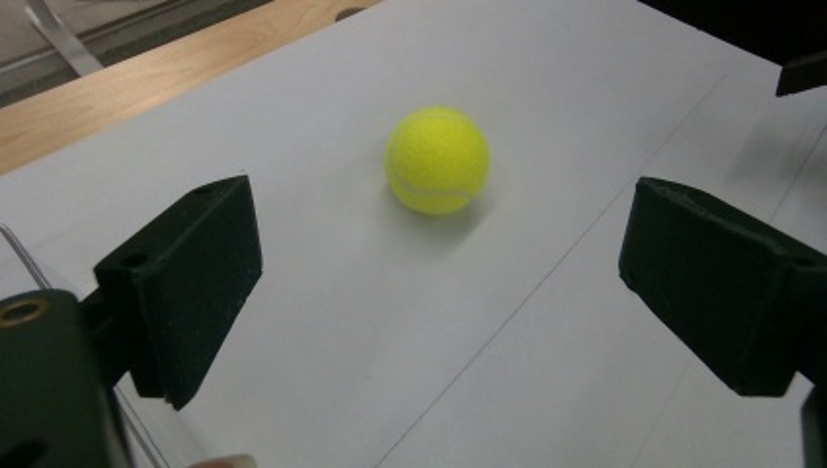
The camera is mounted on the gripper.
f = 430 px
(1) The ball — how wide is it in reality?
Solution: around 0.062 meters
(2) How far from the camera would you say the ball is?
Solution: around 0.242 meters
